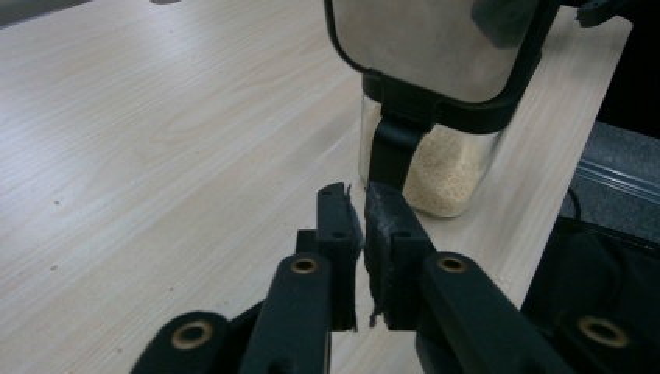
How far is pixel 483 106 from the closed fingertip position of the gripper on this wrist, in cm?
5.9

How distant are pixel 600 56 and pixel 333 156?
0.975ft

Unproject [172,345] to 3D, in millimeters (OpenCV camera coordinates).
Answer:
(-25, 25, 53)

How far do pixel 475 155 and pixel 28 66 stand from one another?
0.419m

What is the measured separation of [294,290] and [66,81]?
1.194ft

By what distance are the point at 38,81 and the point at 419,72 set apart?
0.362m

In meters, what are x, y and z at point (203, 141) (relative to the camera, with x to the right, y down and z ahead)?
(-0.094, -0.034, 0.253)

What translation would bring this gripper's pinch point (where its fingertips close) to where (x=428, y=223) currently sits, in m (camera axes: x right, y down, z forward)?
(0.049, 0.015, 0.087)

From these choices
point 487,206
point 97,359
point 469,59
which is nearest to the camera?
point 469,59

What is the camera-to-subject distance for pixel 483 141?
15.7 centimetres

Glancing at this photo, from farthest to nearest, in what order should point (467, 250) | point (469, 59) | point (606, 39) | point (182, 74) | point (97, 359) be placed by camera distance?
point (606, 39), point (182, 74), point (467, 250), point (97, 359), point (469, 59)

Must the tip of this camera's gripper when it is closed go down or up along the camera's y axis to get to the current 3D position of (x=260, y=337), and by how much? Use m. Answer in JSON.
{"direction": "down", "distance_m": 0.017}

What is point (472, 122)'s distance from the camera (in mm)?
143

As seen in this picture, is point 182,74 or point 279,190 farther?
point 182,74

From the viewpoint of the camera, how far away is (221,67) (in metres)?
0.326

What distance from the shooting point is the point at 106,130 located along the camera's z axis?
10.36 inches

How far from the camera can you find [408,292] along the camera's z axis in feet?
0.252

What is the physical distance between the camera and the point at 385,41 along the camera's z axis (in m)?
0.126

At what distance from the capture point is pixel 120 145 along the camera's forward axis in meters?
0.251

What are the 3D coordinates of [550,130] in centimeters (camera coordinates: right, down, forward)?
(16.9, -4.3, 25.4)

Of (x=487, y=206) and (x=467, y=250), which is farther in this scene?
(x=487, y=206)

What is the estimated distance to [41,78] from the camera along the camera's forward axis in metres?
0.317

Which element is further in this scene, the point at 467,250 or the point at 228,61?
the point at 228,61

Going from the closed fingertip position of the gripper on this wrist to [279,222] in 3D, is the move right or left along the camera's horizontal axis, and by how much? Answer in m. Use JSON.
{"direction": "left", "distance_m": 0.040}

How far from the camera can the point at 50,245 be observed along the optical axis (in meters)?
0.192

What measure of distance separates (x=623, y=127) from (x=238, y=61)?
4.117 ft

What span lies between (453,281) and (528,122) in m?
0.247
